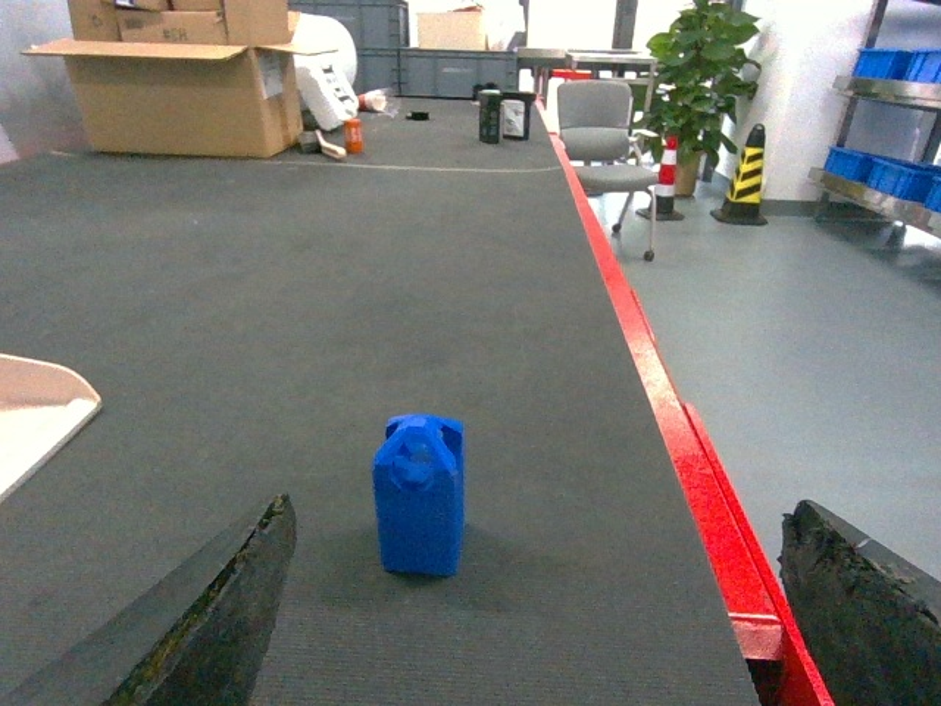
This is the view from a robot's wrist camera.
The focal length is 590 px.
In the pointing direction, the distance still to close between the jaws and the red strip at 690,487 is 256 mm.
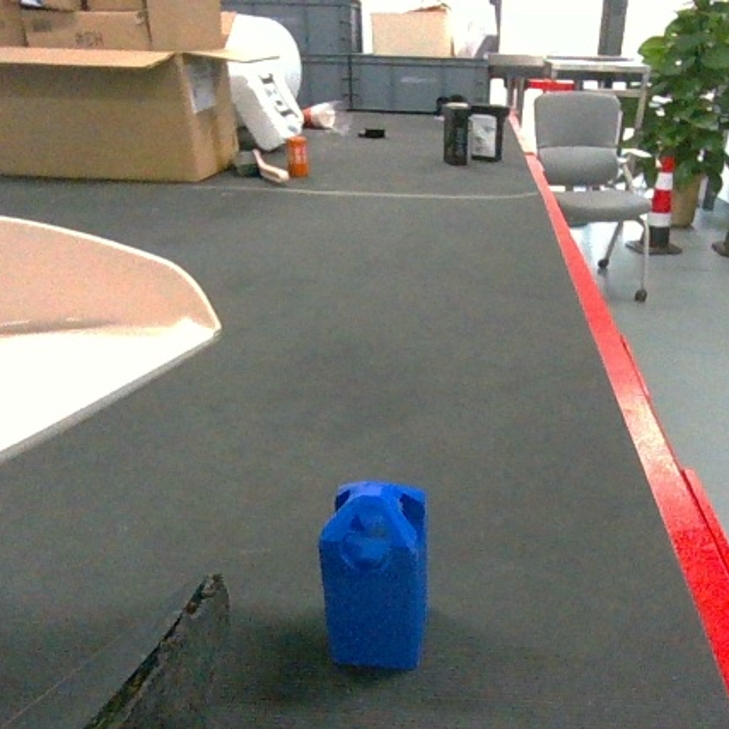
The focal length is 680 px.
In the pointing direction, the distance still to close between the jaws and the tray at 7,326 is 255 mm.
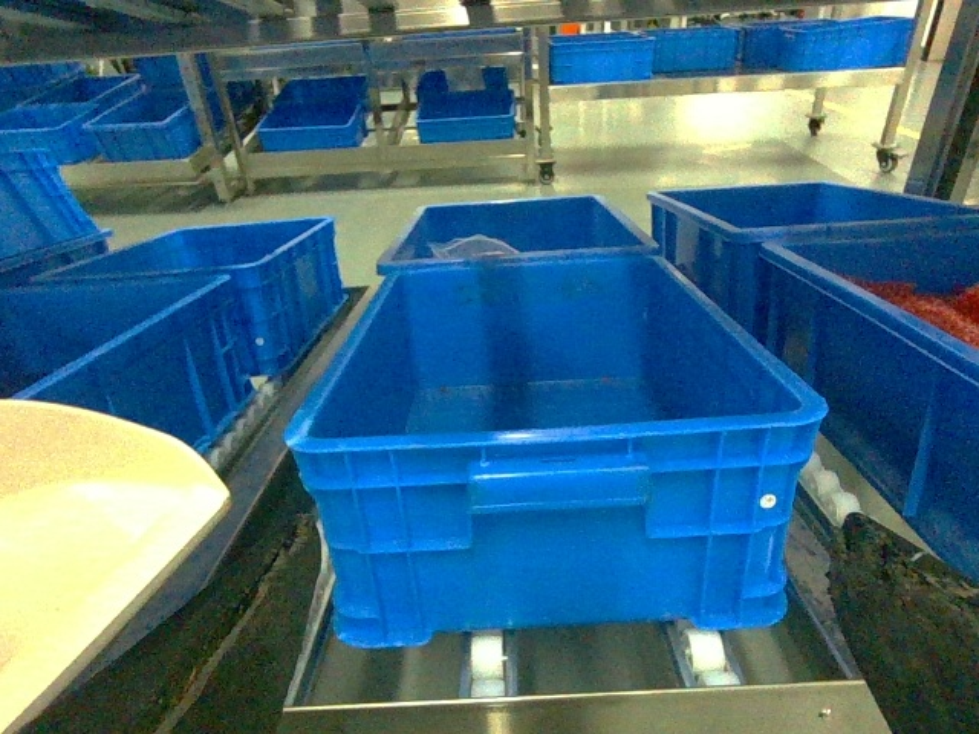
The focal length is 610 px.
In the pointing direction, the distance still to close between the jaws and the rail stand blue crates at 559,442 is 203 mm.
